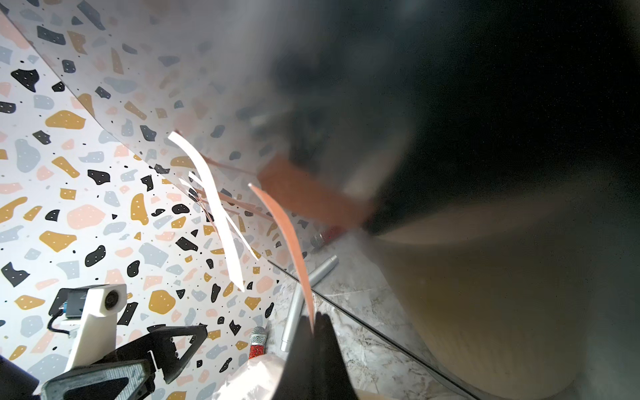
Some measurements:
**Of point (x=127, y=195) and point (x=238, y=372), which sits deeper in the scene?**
point (x=127, y=195)

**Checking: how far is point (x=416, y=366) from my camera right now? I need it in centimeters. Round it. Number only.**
38

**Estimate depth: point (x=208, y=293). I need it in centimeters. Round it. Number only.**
67

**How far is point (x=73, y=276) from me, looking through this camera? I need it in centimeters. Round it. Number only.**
51

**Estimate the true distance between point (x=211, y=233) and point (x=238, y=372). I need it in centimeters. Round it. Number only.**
51

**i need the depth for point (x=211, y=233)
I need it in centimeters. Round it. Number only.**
69

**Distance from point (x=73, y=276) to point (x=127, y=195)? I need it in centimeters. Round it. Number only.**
20

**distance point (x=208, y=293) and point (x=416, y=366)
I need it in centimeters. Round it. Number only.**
58

